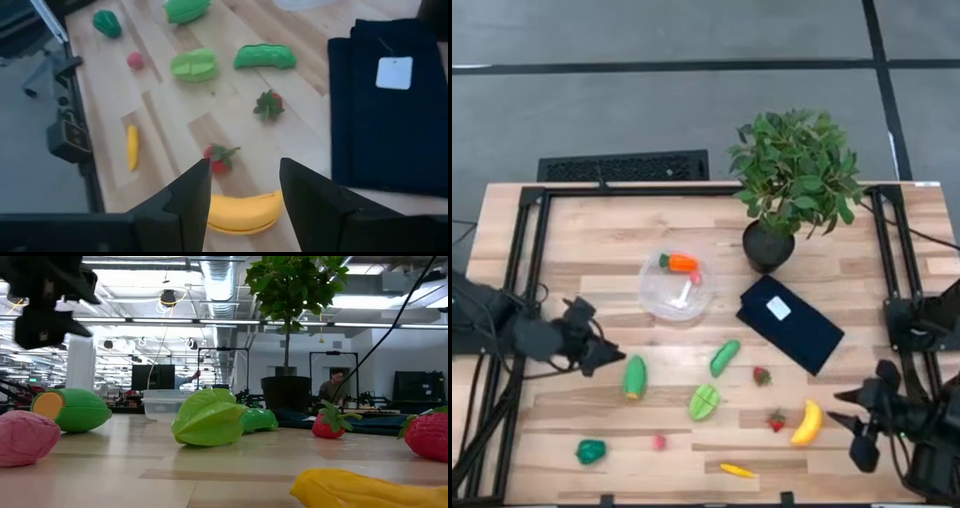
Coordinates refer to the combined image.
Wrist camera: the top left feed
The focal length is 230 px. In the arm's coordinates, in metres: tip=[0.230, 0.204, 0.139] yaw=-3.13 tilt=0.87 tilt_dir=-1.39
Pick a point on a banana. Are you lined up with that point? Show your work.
Banana: at (241, 211)
Going straight down, the gripper lands at: (261, 209)
Gap right in the image ≈ -0.020 m
Gap up in the image ≈ -0.003 m
Image right, in the arm's axes = (cos(yaw), sin(yaw)) = (cos(-3.13), sin(-3.13)) = (-1.000, -0.012)
Image up, in the arm's axes = (-sin(yaw), cos(yaw)) = (0.012, -1.000)
Move = gap right × image right + gap up × image up = -0.020 × (-1.000, -0.012) + (-0.003) × (0.012, -1.000) = (0.020, 0.003) m
New position = tip + move = (0.230, 0.204) + (0.020, 0.003) = (0.250, 0.207) m
Distance to move = √(0.020² + 0.003²) = 0.02022 m
Lined up (within 0.02 m)? 0.02022 ≥ 0.02, so no
